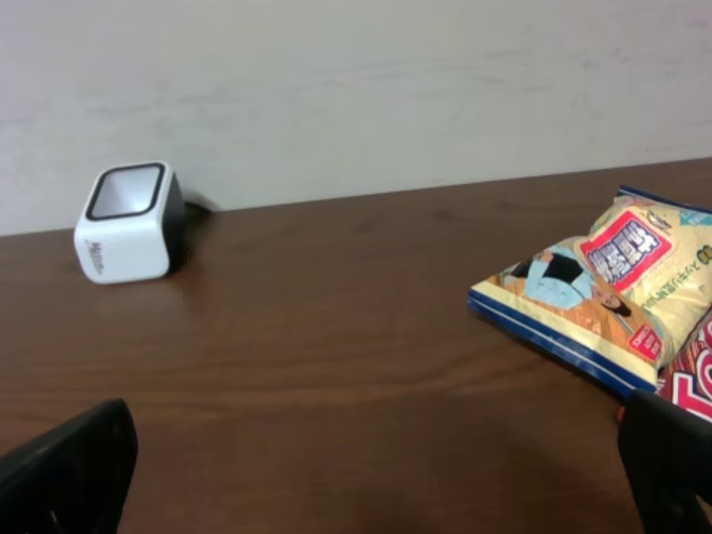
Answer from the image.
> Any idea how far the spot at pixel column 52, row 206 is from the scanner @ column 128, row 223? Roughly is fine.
~0.23 meters
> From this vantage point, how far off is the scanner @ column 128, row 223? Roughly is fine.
~0.48 meters
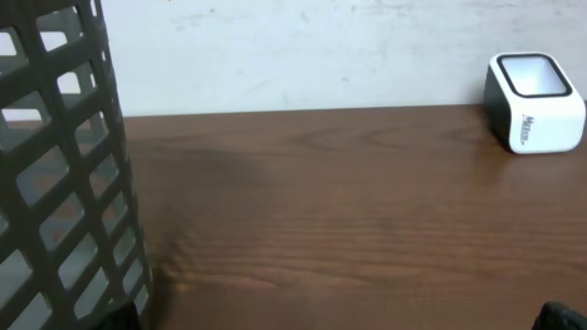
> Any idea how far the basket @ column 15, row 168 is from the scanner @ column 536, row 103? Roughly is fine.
~0.46 meters
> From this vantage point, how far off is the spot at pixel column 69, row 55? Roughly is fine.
~0.18 meters
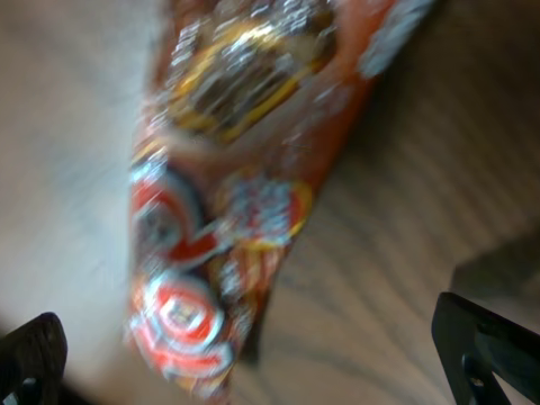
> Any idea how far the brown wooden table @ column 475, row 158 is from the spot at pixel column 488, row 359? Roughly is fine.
~0.04 meters
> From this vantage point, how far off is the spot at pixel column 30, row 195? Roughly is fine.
~0.14 meters
